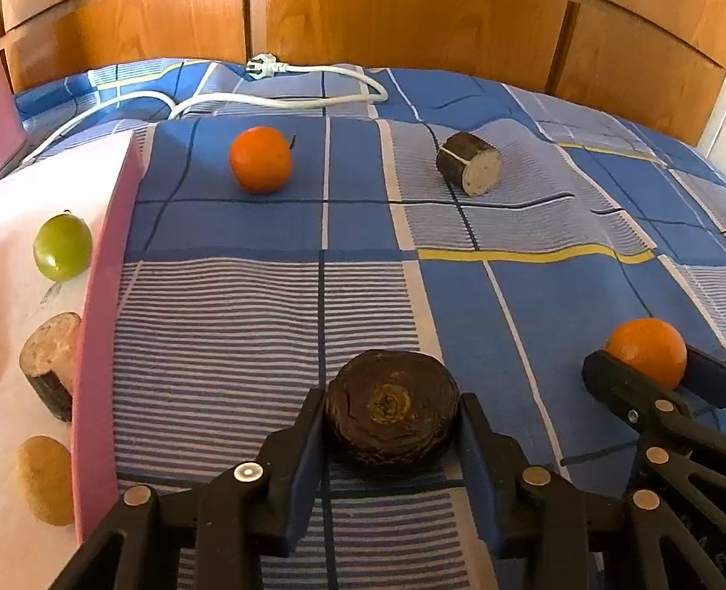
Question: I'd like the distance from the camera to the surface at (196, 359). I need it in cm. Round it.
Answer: 13 cm.

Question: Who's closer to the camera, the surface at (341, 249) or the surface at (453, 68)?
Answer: The surface at (341, 249).

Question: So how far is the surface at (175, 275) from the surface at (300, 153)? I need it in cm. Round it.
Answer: 12 cm.

